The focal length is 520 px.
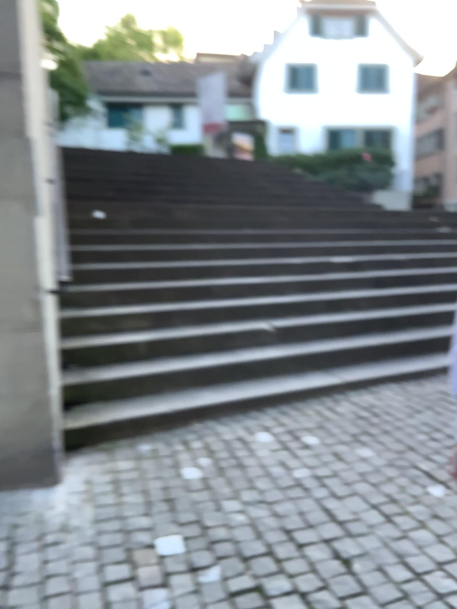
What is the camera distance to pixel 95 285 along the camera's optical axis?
4316mm

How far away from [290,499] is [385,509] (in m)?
0.42

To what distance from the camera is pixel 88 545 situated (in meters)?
2.05

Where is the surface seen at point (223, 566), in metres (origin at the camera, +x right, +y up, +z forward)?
(-0.01, -1.00, 1.92)

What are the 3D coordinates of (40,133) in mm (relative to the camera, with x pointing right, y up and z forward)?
(-865, 761, 2383)

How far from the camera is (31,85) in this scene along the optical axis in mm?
2322

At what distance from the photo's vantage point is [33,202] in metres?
2.35

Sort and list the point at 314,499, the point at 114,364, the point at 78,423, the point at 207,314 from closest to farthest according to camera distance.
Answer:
the point at 314,499 → the point at 78,423 → the point at 114,364 → the point at 207,314

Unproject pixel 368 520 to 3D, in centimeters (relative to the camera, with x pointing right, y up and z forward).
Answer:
(61, -96, 221)

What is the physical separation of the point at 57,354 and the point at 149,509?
0.86 metres

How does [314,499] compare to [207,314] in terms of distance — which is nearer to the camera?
[314,499]

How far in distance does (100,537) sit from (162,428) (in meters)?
1.05

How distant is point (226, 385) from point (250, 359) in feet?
1.43

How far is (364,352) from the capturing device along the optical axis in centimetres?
429

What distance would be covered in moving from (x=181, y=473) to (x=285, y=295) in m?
2.61

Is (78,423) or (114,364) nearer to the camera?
(78,423)

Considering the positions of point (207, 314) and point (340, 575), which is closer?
point (340, 575)

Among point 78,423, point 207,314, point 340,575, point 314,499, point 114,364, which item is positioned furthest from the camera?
point 207,314

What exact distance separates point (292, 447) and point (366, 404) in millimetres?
855

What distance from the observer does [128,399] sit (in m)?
3.25

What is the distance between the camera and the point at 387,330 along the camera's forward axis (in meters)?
4.67

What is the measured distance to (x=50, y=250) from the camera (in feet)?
8.06

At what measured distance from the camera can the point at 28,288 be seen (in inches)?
94.6
